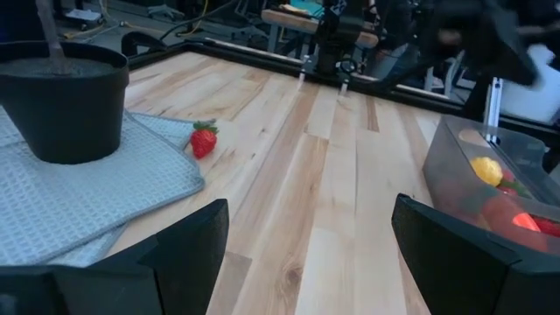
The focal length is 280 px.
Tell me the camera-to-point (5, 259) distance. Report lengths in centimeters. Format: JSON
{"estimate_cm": 20.2}
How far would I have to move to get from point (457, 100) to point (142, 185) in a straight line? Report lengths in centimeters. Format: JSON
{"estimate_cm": 78.3}
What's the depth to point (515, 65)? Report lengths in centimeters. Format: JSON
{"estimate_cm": 26.2}
